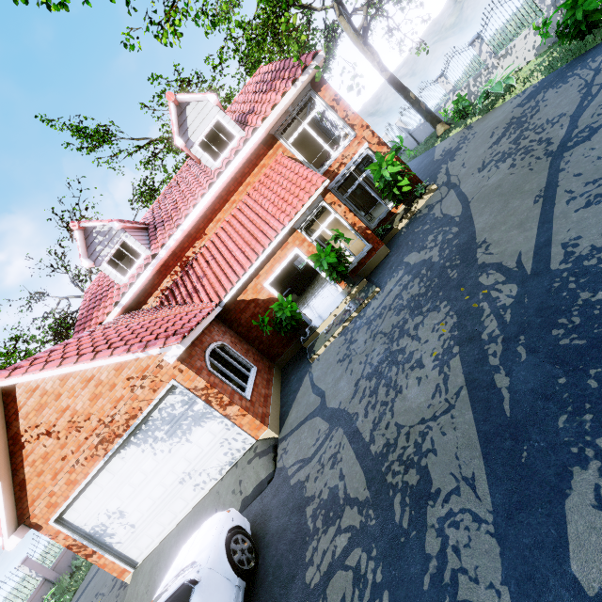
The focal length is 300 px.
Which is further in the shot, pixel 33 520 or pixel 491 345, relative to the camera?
pixel 33 520

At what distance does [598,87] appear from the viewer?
6688 mm

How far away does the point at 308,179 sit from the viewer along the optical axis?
1018 centimetres

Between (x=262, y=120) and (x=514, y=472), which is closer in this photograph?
(x=514, y=472)

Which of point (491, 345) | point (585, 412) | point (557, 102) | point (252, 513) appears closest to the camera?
point (585, 412)

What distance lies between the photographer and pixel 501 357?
3.82 meters

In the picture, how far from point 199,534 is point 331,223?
34.8ft

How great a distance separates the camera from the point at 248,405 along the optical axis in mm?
7605

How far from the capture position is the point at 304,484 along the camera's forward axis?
5.29 meters

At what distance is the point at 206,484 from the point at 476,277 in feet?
26.2

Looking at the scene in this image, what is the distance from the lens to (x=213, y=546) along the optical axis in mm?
4547

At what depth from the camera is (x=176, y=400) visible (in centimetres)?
727

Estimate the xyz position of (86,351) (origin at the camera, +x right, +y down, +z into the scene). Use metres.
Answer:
(-5.15, 1.21, 7.21)

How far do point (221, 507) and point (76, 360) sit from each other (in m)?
4.64

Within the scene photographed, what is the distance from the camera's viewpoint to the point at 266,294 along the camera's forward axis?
10695 mm

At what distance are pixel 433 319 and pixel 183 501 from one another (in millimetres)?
7718

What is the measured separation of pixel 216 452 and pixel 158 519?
254 cm

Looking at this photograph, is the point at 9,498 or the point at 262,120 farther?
the point at 262,120

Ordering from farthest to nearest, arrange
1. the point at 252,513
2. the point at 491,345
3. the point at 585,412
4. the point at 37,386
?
the point at 37,386, the point at 252,513, the point at 491,345, the point at 585,412

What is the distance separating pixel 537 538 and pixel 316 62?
13227 millimetres

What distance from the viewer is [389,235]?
1158 cm

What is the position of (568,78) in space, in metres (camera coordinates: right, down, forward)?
(7.53, -6.26, 8.47)

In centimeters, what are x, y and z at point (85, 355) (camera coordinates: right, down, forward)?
(-487, 122, 679)
